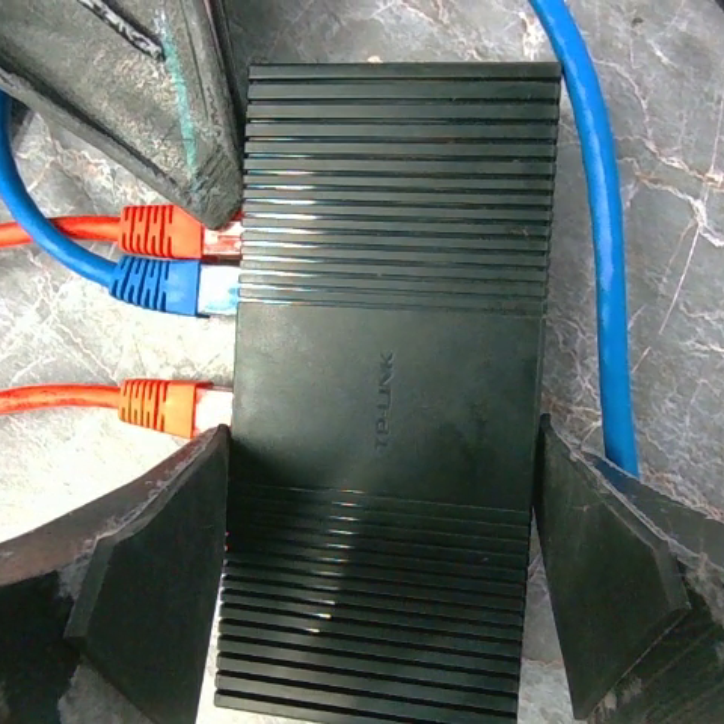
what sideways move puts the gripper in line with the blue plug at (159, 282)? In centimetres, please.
5.3 cm left
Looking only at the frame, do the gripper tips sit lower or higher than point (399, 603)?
higher
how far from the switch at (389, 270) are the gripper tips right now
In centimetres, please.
4.0 cm
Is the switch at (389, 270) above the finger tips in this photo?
yes
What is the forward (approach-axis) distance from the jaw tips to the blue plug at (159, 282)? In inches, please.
1.2 in
